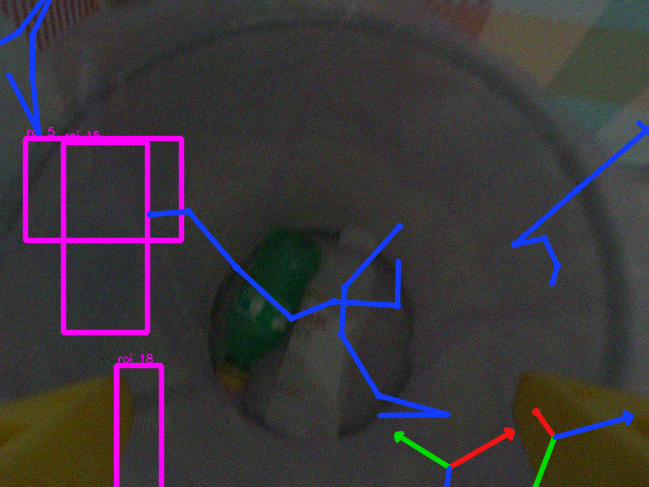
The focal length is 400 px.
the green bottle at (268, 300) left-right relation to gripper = left
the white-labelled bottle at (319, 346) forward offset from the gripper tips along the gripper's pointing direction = 230 millimeters
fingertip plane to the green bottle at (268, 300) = 267 millimeters
